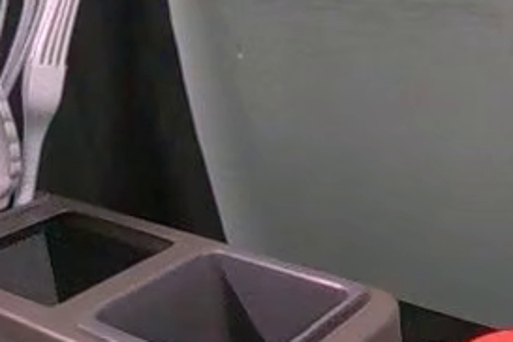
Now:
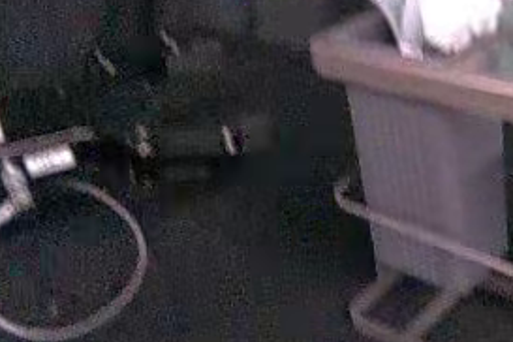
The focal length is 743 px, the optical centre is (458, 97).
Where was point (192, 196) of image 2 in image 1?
out of view
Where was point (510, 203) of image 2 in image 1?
out of view
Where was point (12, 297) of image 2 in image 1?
out of view
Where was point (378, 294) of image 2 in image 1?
out of view
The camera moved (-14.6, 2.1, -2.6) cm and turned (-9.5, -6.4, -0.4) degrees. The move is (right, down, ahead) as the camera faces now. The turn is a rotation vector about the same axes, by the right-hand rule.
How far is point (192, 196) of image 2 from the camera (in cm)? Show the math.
Same point in image 1: out of view, so can't triangulate
Depth by eye ≈ 51.9 cm
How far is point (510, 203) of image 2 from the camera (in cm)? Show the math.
Same point in image 1: out of view, so can't triangulate
Depth by eye ≈ 49.6 cm
